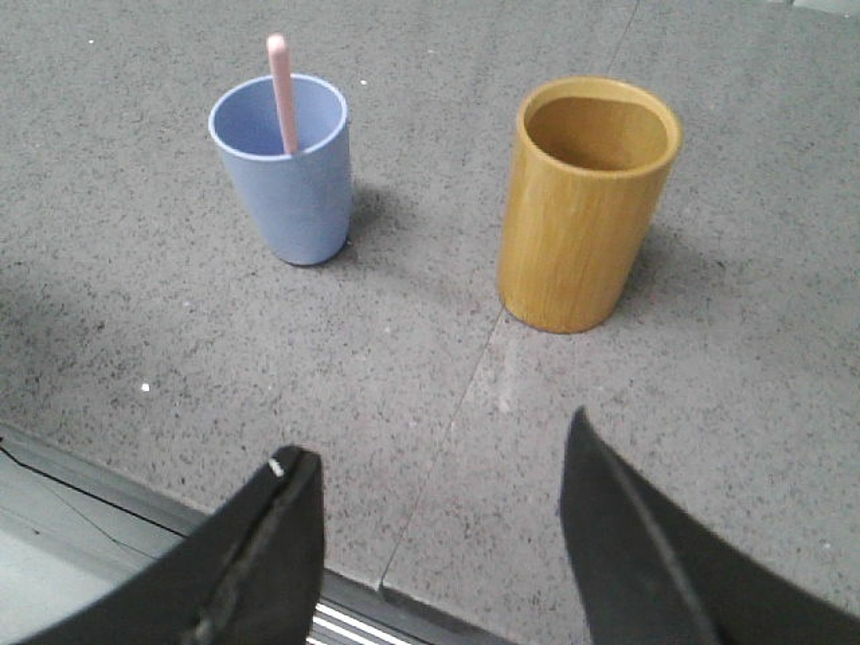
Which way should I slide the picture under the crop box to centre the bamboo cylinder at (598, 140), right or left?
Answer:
Left.
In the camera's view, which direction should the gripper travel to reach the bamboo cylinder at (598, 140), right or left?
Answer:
Right.
